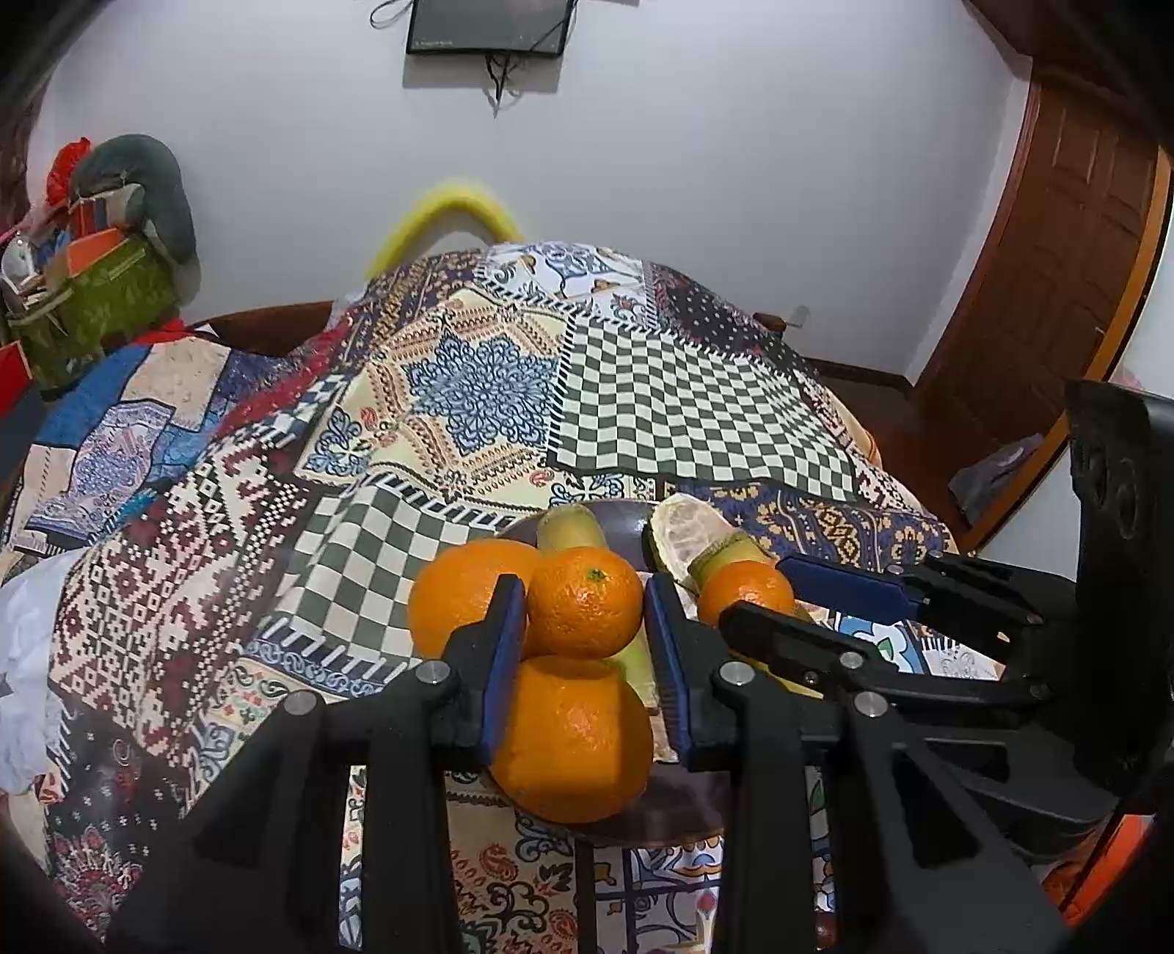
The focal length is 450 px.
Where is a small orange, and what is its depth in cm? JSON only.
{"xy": [585, 597], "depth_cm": 11.2}
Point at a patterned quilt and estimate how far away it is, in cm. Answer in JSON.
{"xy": [486, 389], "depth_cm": 34.4}
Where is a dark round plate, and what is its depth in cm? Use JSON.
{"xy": [682, 806], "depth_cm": 14.5}
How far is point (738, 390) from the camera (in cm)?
41.4
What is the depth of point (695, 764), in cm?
6.3
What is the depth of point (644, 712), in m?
0.134
